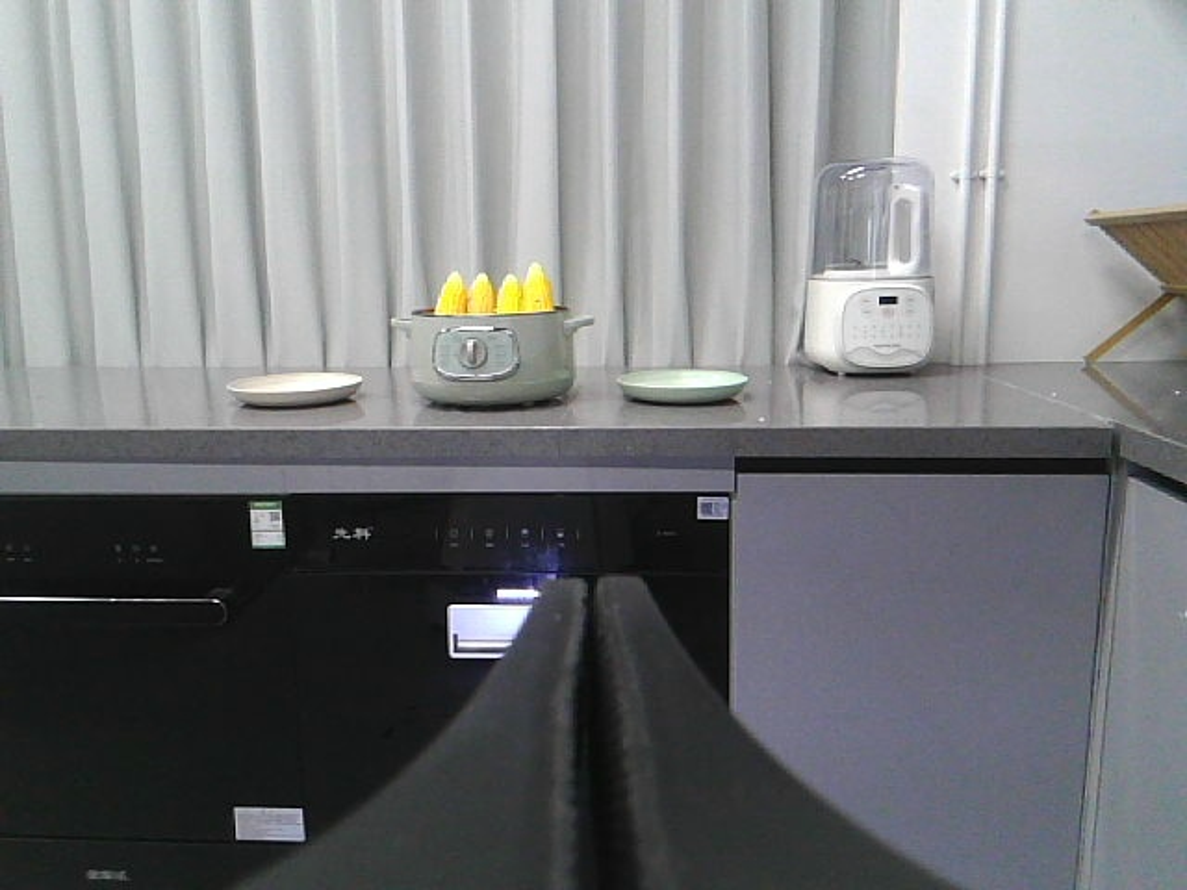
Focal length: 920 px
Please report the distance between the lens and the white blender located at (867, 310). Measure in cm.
Approximately 153.9 centimeters.
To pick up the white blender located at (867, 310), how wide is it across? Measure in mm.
About 211 millimeters across.
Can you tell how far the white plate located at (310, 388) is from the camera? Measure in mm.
1461 millimeters from the camera.
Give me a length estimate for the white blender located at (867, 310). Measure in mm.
It's about 359 millimeters long.
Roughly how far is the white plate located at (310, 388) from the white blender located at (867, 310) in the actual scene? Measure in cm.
Roughly 91.3 centimeters.
